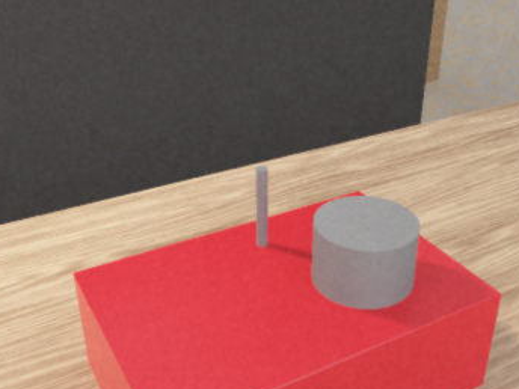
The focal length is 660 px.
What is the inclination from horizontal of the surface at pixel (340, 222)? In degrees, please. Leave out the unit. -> 0
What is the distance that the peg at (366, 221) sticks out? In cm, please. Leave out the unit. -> 2.7
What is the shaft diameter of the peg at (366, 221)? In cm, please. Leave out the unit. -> 4.2
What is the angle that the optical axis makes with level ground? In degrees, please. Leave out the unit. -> 29
